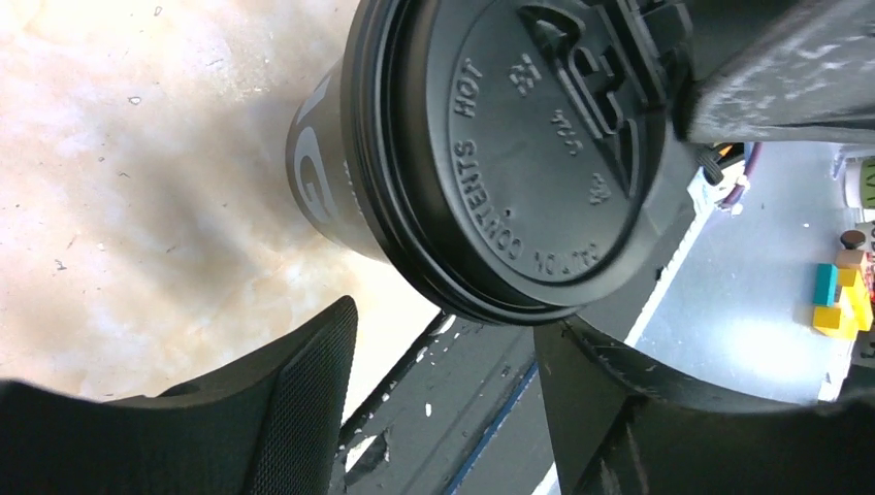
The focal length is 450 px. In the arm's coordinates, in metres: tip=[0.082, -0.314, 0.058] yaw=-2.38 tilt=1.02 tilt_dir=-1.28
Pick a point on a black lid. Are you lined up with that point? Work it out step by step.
Black lid: pixel (512, 150)
Going straight down, the gripper lands at: (376, 292)
Gap right in the image: about -0.030 m (measured parallel to the ground, though from here the point appears right of the landing spot)
Gap up in the image: about 0.038 m
Image right, in the arm's axes = (cos(yaw), sin(yaw)) = (cos(-2.38), sin(-2.38)) = (-0.724, -0.690)
Image up, in the arm's axes = (-sin(yaw), cos(yaw)) = (0.690, -0.724)
Move = gap right * image right + gap up * image up = -0.030 * (-0.724, -0.690) + 0.038 * (0.690, -0.724) = (0.048, -0.007) m
Target = tip + move = (0.082, -0.314) + (0.048, -0.007) = (0.130, -0.321) m
Length of the move = sqrt(0.048^2 + (-0.007)^2) = 0.049 m
Lined up (within 0.02 m)? 0.049 >= 0.02, so no
